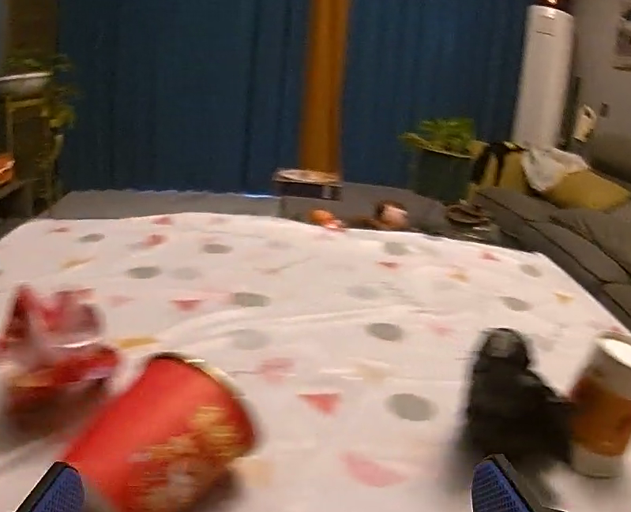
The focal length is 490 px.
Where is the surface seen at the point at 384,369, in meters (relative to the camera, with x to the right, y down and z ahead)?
(0.054, 0.086, 0.360)

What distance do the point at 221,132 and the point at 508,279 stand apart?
2.892m

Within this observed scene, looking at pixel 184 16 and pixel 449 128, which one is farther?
pixel 184 16

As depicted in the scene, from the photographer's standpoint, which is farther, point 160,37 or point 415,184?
point 160,37

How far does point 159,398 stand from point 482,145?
291.5 centimetres

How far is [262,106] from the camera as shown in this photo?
10.391 feet

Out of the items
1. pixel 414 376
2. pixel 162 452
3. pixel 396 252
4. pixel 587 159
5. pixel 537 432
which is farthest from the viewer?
pixel 587 159

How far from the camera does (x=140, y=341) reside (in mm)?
356

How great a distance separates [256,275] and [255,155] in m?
2.887

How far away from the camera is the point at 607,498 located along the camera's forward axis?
0.242m

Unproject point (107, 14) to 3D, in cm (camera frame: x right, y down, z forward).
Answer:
(-136.4, -172.9, 280.8)

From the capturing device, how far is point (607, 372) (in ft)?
0.848

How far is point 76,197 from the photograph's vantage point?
10.125 feet

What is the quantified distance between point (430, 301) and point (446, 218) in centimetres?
65.9

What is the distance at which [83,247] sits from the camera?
0.531m

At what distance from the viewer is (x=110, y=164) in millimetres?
3159

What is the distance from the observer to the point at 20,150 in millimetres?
1969

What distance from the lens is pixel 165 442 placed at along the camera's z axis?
19.2 centimetres

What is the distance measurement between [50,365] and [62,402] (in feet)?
0.184

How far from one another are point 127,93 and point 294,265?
3007mm

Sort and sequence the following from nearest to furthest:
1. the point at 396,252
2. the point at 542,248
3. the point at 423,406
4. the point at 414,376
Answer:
1. the point at 423,406
2. the point at 414,376
3. the point at 396,252
4. the point at 542,248

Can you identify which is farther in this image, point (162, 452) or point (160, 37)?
point (160, 37)

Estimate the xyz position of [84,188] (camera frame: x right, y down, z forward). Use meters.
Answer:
(-1.653, -0.536, 3.196)
